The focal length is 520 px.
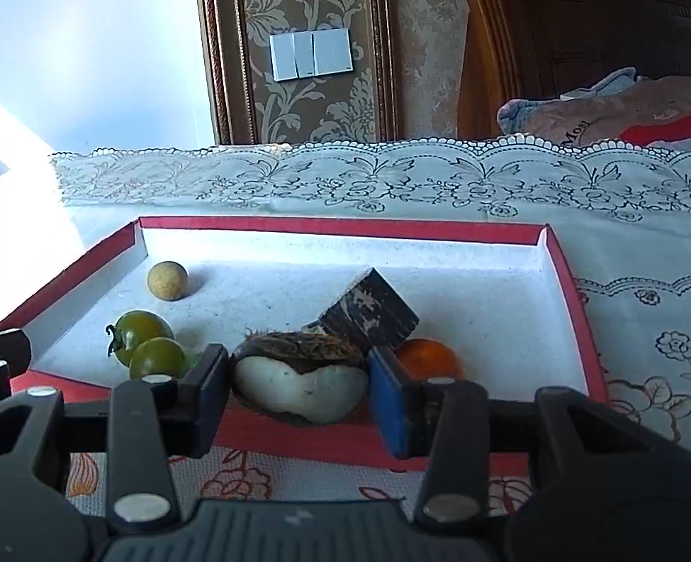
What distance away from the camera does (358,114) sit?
1068 millimetres

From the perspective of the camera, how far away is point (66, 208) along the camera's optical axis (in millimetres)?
526

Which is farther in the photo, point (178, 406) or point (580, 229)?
point (580, 229)

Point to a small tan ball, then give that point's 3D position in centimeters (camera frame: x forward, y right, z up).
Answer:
(167, 281), at (34.0, -11.8, -0.1)

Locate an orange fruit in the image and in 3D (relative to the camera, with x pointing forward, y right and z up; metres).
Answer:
[429,356], at (0.233, 0.038, -0.034)

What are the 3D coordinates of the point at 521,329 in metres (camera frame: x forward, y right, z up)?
(0.299, 0.103, -0.030)

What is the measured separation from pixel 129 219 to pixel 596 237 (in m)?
0.429

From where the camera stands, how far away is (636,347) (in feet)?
0.899

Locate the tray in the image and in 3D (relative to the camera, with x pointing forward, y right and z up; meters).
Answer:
[571,296], at (0.274, 0.125, -0.011)

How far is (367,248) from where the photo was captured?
1.218 feet

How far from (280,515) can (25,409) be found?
0.049m

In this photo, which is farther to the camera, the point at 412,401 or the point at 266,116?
the point at 266,116

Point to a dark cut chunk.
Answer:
(369, 313)

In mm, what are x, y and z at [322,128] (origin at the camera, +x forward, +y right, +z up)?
(1034, -45, 305)

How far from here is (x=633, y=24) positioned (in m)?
1.482

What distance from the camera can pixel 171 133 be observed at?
2.997 feet

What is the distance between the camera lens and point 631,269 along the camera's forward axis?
34.8cm

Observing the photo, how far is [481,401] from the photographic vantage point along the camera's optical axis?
0.294 ft

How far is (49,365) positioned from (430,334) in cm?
23.0

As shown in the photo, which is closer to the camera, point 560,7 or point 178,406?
point 178,406

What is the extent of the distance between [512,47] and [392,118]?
35.8 centimetres
